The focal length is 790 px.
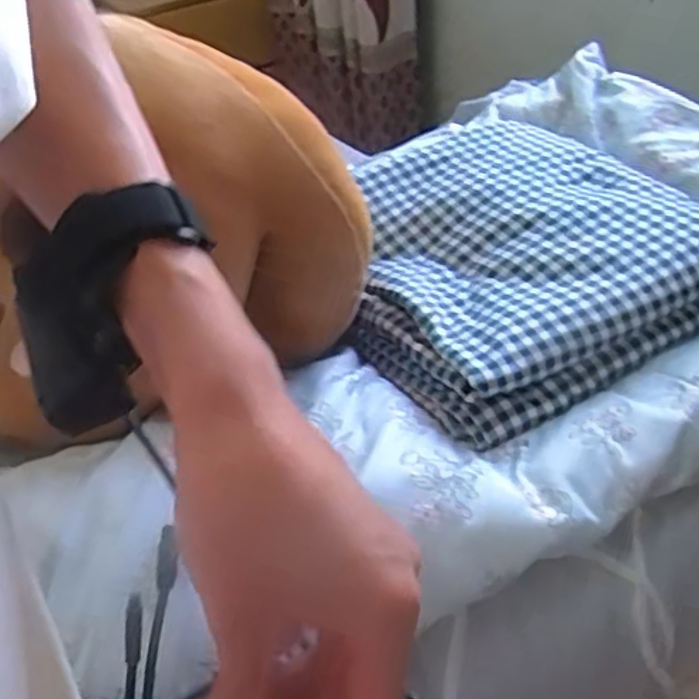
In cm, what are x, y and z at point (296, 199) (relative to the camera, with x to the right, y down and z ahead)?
(-3.2, -9.3, 49.3)

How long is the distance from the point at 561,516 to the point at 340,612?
20.7 centimetres

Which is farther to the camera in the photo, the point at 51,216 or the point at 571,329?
the point at 571,329

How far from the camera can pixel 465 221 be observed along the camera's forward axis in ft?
2.125

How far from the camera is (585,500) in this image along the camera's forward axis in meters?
0.455

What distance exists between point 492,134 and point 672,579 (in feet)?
1.461

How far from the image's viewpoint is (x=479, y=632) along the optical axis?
0.435 meters

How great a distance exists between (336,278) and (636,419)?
8.37 inches

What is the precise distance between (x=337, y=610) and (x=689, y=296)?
384 millimetres

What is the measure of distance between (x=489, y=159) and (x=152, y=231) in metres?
0.470

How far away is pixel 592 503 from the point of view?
1.495 ft

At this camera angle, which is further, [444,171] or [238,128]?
[444,171]

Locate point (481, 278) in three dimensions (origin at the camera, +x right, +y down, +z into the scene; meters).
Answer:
(0.100, -0.054, 0.602)

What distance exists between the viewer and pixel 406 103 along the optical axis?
1.712 meters

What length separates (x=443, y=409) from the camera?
52.5 centimetres

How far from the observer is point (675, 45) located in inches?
50.30

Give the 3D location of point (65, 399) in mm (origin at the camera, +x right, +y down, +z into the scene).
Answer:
(-112, 20, 321)

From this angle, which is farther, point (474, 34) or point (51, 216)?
point (474, 34)

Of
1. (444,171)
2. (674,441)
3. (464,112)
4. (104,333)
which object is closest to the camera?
(104,333)

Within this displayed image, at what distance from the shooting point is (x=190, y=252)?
30.7cm

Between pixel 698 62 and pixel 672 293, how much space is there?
919 millimetres

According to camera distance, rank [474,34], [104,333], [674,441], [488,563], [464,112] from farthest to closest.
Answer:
1. [474,34]
2. [464,112]
3. [674,441]
4. [488,563]
5. [104,333]

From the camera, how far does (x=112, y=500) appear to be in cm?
45.7
